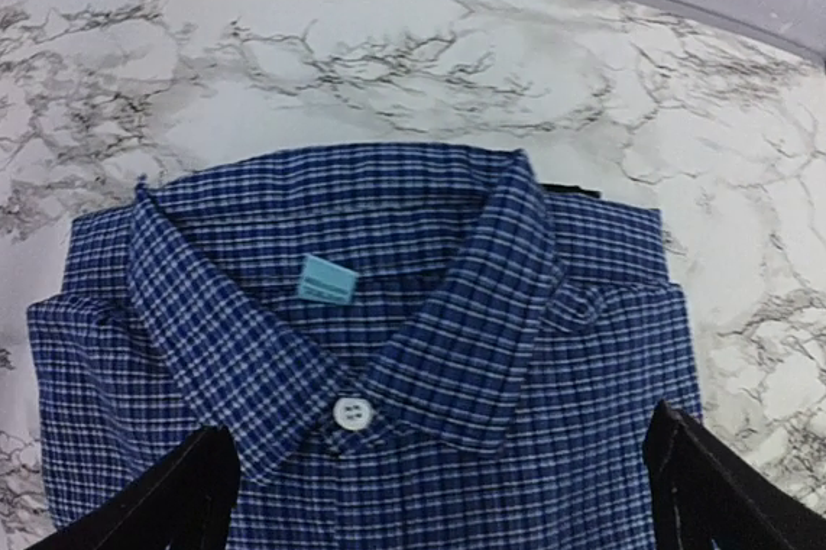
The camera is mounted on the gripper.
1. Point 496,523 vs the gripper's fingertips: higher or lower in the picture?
lower
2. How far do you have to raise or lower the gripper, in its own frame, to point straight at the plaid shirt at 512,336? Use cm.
down: 2.8 cm
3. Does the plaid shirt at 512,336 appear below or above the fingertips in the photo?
above
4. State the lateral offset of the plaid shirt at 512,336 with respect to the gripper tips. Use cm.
right: 2.9 cm
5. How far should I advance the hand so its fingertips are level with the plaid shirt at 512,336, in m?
approx. 0.070 m
